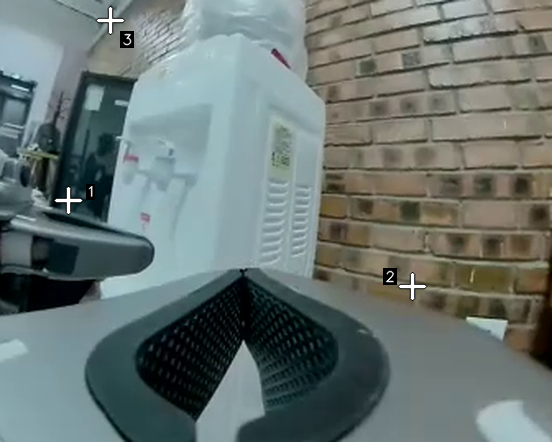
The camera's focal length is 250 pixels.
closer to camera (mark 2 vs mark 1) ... Mark 2.
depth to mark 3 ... 1975 millimeters.
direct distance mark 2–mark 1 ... 1148 millimeters.
